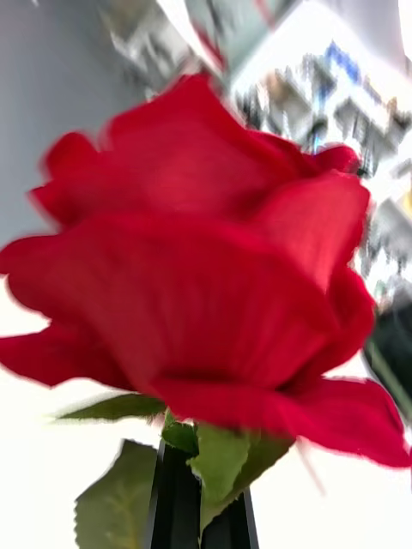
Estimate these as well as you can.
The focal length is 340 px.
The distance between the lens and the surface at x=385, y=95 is 472 centimeters.
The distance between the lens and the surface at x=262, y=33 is 531 centimeters.
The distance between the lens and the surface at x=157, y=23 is 405 centimeters.
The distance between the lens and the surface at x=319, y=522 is 54 centimeters.
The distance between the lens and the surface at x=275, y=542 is 46 centimeters.
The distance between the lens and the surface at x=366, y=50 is 474 centimeters.
